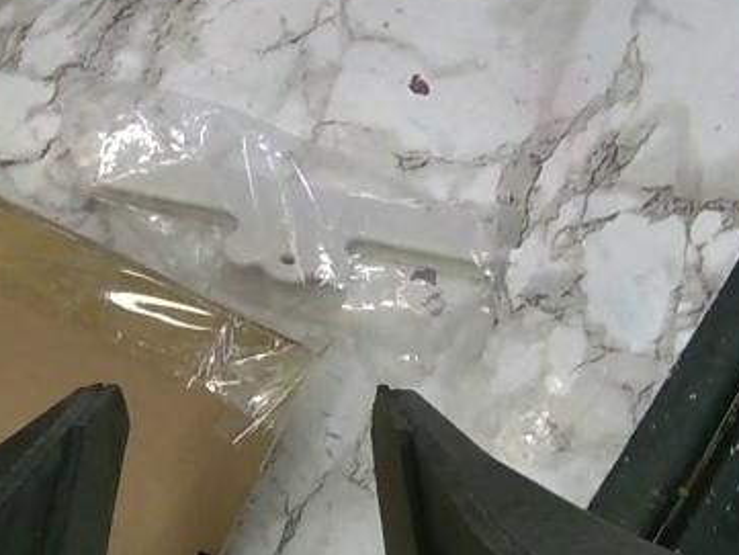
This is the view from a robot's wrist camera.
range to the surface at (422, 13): 33.7 centimeters
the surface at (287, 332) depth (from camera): 28.6 centimeters
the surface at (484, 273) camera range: 30.1 centimeters
